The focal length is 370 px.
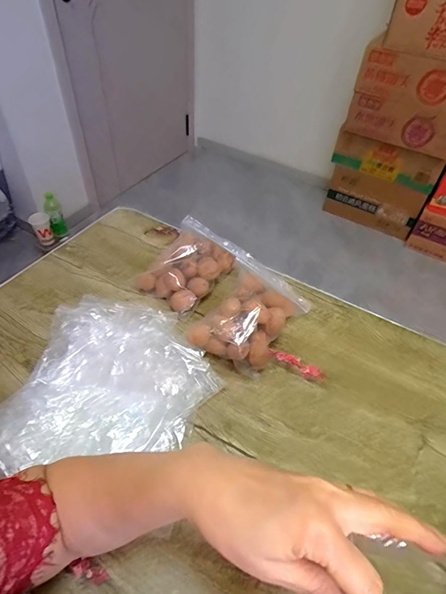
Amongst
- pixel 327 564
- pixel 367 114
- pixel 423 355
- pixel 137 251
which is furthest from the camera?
pixel 367 114

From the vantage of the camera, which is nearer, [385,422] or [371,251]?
[385,422]

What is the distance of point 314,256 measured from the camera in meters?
1.68

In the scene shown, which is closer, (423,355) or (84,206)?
(423,355)

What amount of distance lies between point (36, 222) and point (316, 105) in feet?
4.48

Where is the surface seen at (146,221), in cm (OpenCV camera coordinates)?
(-15.5, -15.2, 73.2)

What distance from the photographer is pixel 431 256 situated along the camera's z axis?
169.8 cm

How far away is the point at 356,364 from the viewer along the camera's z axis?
54.9cm

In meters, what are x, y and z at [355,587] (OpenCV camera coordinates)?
(0.072, 0.158, 0.203)

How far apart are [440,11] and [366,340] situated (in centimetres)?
129.7

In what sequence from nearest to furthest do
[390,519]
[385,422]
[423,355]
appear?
[390,519] < [385,422] < [423,355]

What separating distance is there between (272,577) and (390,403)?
349 mm

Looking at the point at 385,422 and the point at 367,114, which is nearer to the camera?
the point at 385,422

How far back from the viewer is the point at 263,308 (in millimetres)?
522

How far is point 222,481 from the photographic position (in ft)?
0.79

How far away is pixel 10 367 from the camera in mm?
500

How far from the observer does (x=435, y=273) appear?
1568 mm

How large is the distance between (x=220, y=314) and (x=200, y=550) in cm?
27.9

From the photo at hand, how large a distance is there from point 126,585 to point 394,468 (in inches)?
12.71

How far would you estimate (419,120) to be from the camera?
1.44 m

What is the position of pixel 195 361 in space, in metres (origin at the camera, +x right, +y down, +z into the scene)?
(-0.037, 0.087, 0.496)

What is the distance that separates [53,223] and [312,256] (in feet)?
3.69

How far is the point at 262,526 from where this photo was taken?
0.719ft
